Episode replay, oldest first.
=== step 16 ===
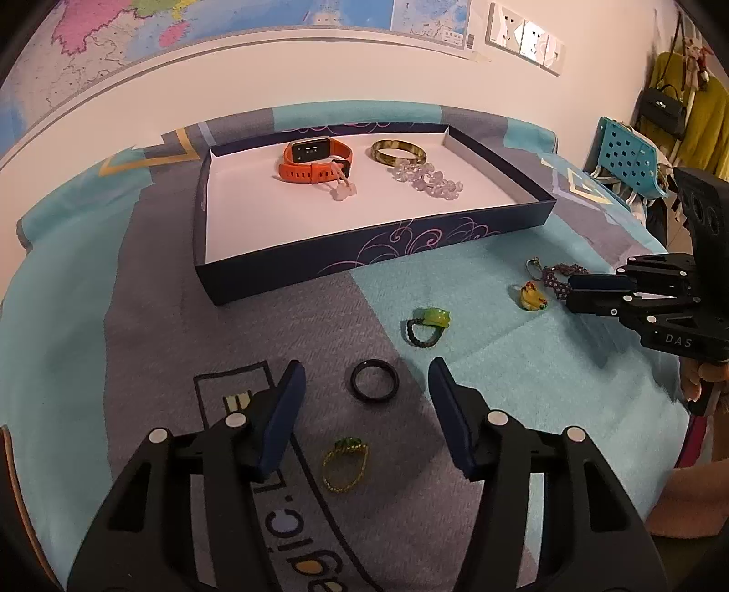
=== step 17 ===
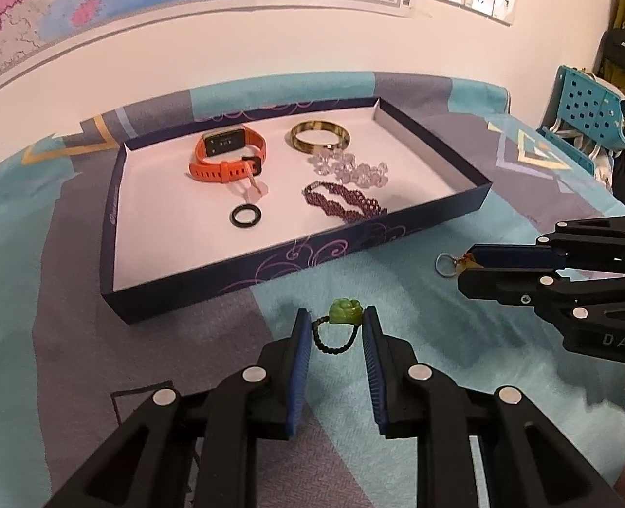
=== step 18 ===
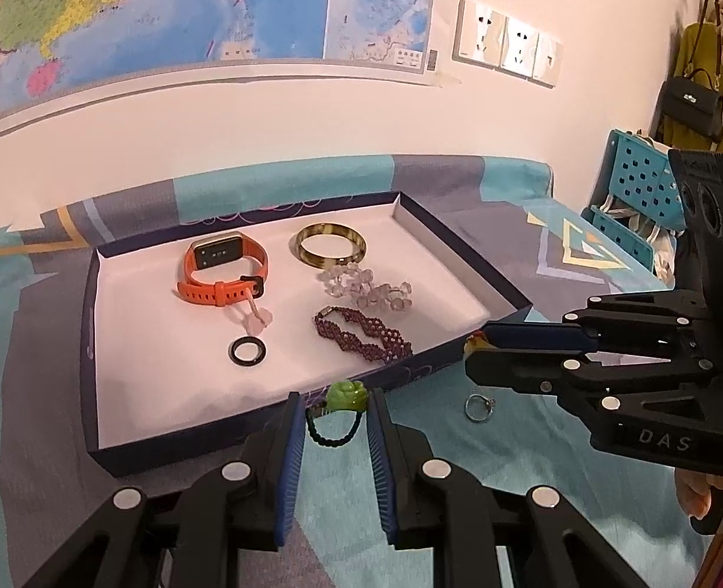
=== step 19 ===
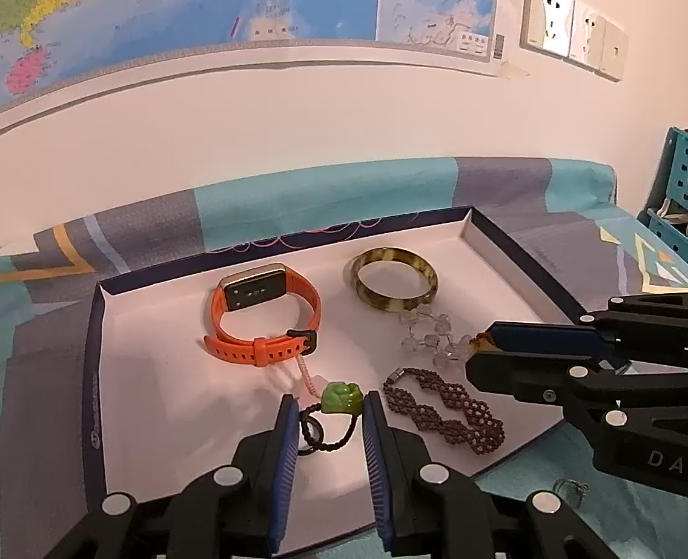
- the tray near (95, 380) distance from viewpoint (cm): 15.9
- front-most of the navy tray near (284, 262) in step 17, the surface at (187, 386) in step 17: surface at (187, 386) in step 17
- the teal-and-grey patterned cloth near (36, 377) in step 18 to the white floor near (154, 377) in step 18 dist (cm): 9.5
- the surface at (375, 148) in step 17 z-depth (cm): 29.4
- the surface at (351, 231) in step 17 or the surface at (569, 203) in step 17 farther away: surface at (569, 203) in step 17
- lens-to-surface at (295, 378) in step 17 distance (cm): 8.4
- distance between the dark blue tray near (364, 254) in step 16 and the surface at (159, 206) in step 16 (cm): 20.5
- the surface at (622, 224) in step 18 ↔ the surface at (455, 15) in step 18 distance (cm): 70.3
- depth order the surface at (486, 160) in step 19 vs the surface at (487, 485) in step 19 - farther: surface at (486, 160) in step 19
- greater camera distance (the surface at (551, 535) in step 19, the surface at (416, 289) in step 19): surface at (416, 289) in step 19
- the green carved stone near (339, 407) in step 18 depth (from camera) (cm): 12.3
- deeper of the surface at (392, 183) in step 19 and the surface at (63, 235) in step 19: surface at (392, 183) in step 19
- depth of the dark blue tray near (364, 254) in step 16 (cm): 16.6
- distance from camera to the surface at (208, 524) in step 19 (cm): 5.7
